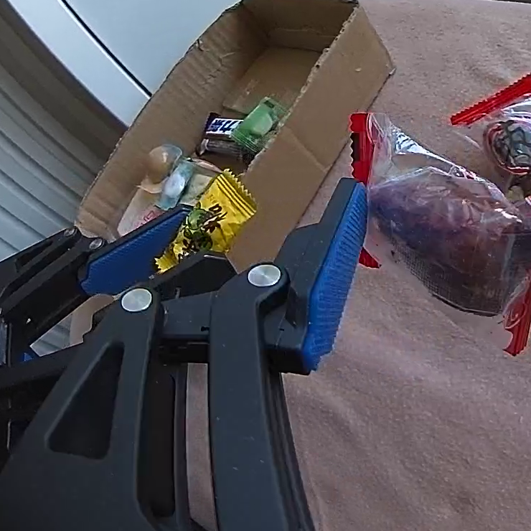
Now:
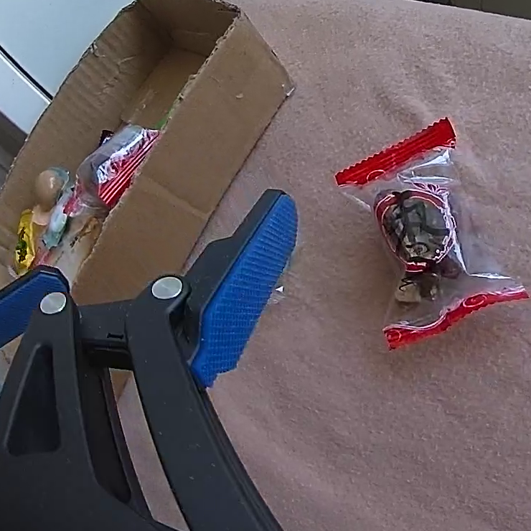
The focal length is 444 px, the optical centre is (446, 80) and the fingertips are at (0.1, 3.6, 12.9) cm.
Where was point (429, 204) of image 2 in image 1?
[526, 128]
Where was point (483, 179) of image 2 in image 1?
out of view
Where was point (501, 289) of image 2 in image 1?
out of view
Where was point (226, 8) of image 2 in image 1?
[343, 1]
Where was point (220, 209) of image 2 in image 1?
[337, 165]
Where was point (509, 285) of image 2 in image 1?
out of view
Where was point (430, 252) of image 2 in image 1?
out of view
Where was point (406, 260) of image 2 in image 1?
[513, 167]
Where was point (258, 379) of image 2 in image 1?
[380, 295]
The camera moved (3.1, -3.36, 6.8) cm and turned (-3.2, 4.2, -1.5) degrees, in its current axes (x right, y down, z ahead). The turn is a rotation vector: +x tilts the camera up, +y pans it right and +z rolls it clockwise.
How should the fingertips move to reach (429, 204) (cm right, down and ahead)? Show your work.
In image 1: (526, 128)
Lens distortion: small
With the camera's turn undone = (526, 128) rotated by (3.2, -4.2, 1.5) degrees = (492, 104)
Shift in y = 104 - 204 = -100 px
Pixels from centre = 104 - 80 = 24 px
Depth = (focal length × move down - pixels from centre × move ahead) / shift = (444 × (-3.36) - 24 × 6.8) / (-100) = (-1491.84 - 163.2) / (-100) = -1655.04 / (-100) = 16.6 cm
Right of the camera = (x - centre x) × depth / focal length = (429 - 446) × 16.6 / 444 = -0.6 cm
Down from the camera = (y - centre y) × depth / focal length = (204 - 80) × 16.6 / 444 = 4.6 cm
Offset = (right, down, depth) - fingertips = (-0.6, 4.6, 16.6) - (0.1, 3.6, 12.9) = (-0.7, 1.0, 3.7) cm
Between the fingers? no
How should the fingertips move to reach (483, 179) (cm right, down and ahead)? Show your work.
In image 1: out of view, so can't triangulate
Estimated depth ≈ 19.4 cm
Right of the camera = (x - centre x) × depth / focal length = (483 - 446) × 19.4 / 444 = 1.6 cm
Down from the camera = (y - centre y) × depth / focal length = (179 - 80) × 19.4 / 444 = 4.3 cm
Offset = (right, down, depth) - fingertips = (1.6, 4.3, 19.4) - (0.1, 3.6, 12.9) = (1.5, 0.7, 6.5) cm
Between the fingers? no
